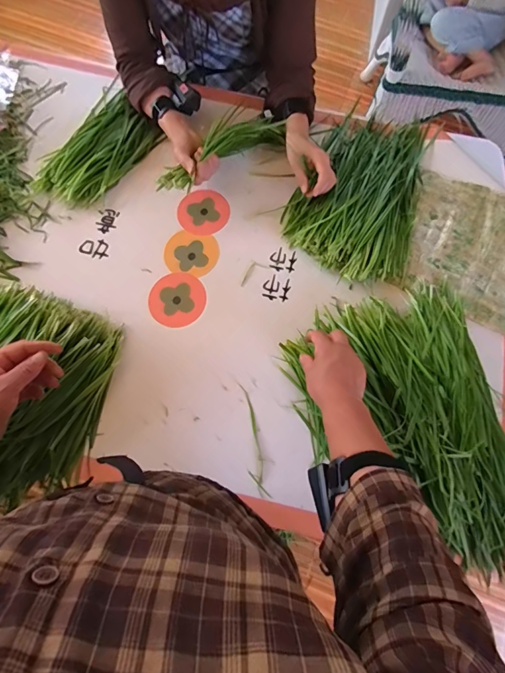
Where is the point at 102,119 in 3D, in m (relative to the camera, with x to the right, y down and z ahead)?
(-0.282, -0.407, 0.725)

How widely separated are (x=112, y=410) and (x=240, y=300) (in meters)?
0.267

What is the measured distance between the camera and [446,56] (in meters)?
1.299

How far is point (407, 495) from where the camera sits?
335 millimetres

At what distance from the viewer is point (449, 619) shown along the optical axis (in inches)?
9.68

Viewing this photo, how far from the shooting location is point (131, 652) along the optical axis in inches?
6.92

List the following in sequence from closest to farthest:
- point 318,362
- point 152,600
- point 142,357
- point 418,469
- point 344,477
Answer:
point 152,600
point 344,477
point 318,362
point 418,469
point 142,357

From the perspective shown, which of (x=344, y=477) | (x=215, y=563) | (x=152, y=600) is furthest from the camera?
(x=344, y=477)

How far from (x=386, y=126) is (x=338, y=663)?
0.877m

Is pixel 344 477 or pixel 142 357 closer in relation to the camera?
pixel 344 477

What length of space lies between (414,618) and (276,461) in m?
0.341

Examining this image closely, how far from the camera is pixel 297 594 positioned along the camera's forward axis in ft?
0.705

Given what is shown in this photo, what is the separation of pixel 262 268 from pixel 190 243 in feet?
0.443

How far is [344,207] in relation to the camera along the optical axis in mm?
674

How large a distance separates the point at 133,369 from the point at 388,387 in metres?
0.390

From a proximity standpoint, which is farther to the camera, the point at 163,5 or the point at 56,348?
the point at 163,5

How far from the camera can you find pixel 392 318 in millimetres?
612

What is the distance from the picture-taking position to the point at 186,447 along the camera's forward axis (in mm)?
580

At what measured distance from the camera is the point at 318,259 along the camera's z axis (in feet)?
2.191

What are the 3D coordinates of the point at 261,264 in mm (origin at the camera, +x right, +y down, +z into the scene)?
(16, -127, 677)

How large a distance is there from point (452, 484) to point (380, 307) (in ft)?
0.874

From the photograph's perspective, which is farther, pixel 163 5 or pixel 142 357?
pixel 163 5

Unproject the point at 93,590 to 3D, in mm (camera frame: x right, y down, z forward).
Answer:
(-83, 132, 200)
